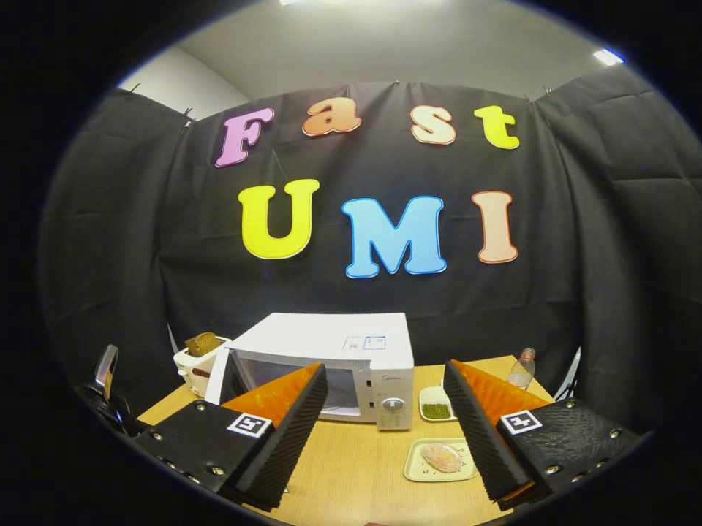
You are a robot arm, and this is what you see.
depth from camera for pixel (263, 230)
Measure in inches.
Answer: 34.2 inches
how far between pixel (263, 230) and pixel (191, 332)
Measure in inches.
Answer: 22.3 inches
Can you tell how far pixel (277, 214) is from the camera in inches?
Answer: 34.5 inches
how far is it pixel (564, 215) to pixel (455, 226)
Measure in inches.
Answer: 23.6 inches
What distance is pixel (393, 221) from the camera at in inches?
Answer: 33.6 inches
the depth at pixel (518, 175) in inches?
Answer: 32.0 inches
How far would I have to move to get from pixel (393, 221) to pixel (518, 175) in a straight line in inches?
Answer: 26.0 inches
